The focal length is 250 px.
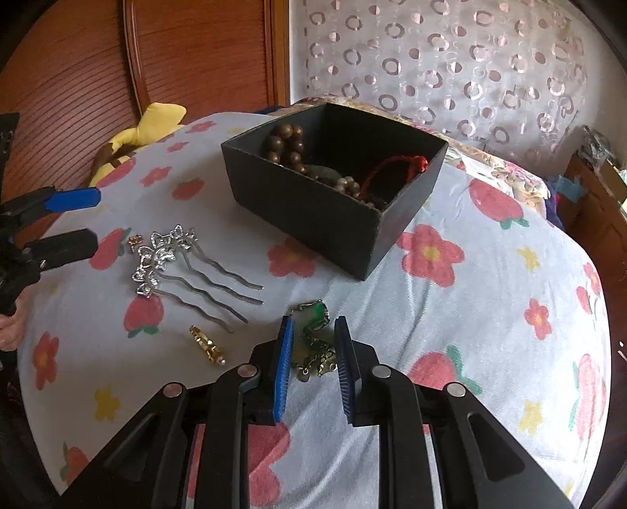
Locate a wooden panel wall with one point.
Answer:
(195, 55)

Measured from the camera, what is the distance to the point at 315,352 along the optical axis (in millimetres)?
118

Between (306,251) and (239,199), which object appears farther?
(239,199)

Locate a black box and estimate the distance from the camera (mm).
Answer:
(307,210), 139 mm

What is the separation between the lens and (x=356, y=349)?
9.2 cm

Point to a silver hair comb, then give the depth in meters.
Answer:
(163, 254), 0.156 meters

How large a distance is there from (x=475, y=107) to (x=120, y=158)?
2071 millimetres

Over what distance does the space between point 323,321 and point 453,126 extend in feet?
6.636

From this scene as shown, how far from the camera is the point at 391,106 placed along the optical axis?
164.2 cm

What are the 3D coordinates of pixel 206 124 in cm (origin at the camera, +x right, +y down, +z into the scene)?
(-18.3, -22.5, 35.0)

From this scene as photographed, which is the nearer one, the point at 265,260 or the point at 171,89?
the point at 265,260

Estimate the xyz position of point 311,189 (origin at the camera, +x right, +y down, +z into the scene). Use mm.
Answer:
(-1, -34, 124)

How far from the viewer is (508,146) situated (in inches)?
51.23

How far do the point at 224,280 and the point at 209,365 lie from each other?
55mm

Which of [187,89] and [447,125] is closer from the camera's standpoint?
[187,89]

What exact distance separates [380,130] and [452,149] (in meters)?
0.991

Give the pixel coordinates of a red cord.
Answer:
(394, 166)

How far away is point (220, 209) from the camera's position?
0.195m

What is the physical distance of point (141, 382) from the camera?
102 mm

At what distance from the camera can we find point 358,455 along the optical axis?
0.277ft

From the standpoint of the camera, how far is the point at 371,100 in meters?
1.696

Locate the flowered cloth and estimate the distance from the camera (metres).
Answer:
(474, 314), 0.131 metres
